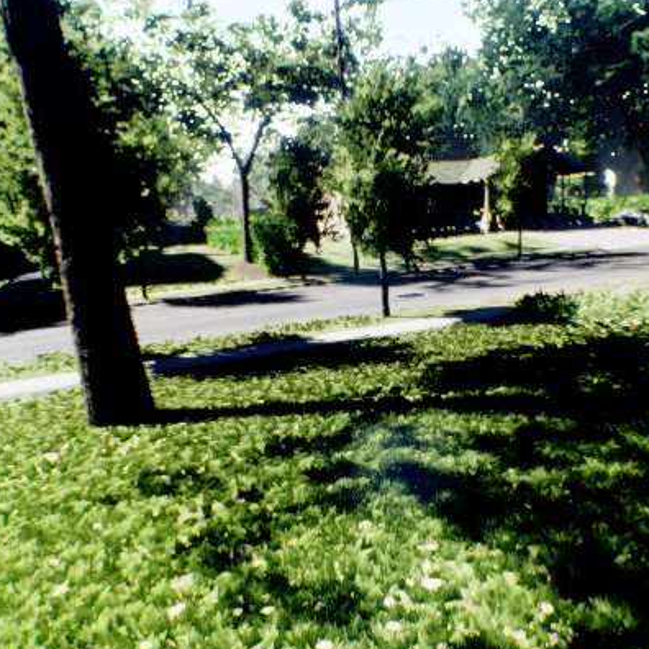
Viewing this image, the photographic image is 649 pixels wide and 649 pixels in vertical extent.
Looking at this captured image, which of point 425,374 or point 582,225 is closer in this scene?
point 425,374

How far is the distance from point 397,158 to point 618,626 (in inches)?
493

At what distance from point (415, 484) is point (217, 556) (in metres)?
1.37

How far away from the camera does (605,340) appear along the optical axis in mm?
7805

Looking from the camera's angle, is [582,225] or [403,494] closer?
[403,494]

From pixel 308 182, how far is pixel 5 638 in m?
22.9

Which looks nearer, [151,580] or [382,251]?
[151,580]

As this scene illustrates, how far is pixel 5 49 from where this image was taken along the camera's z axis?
11.3 meters

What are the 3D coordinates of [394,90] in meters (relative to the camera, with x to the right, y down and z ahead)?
(1.95, -6.32, 14.58)

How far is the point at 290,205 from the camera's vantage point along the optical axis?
23.8 meters

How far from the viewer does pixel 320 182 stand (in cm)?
1492

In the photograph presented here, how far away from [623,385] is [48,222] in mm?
11083

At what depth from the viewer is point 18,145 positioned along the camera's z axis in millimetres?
10940

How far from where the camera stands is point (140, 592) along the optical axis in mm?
2743

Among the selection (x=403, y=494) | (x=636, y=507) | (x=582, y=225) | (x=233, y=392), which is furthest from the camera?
(x=582, y=225)

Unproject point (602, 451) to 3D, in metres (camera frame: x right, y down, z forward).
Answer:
(2.04, 0.93, 3.61)

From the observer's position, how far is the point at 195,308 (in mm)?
20303

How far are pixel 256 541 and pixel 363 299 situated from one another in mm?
16321

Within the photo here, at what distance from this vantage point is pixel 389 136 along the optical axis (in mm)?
12643

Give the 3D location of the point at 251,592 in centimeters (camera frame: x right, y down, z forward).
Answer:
(-35, 133, 256)

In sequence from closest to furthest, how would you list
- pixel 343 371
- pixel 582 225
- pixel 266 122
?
pixel 343 371 → pixel 266 122 → pixel 582 225

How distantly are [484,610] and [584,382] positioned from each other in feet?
13.0

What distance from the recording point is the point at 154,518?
3732mm
